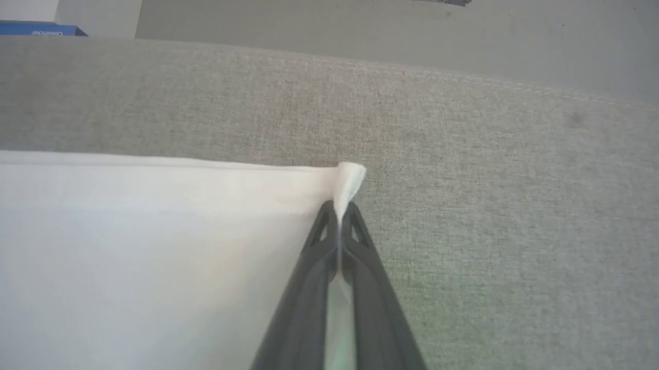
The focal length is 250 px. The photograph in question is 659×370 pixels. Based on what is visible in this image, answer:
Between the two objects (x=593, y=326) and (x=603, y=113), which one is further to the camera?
(x=603, y=113)

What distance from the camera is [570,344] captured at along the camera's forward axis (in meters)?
0.10

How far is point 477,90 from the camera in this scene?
0.398 ft

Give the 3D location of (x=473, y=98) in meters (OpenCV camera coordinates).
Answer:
(0.068, -0.041, 0.119)

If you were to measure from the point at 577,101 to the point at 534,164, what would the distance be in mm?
52

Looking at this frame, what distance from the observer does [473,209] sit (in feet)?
0.34

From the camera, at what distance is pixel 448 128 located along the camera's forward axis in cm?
11.3

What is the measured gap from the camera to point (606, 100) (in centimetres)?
12.8

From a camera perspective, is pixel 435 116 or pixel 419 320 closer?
pixel 419 320

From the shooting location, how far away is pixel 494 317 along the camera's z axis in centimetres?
9.5

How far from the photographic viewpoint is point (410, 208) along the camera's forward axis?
101 millimetres

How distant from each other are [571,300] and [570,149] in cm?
6.7

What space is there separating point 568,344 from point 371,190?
0.10 m

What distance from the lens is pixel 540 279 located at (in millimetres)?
100

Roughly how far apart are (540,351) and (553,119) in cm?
10.3

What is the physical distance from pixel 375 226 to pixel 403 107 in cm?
5.7

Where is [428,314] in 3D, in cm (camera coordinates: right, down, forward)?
(3.7, 4.8, 9.3)

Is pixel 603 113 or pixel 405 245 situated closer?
pixel 405 245

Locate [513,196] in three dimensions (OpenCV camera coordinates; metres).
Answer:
(0.078, 0.005, 0.106)

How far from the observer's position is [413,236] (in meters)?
0.10

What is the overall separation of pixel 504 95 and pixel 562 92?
0.116ft
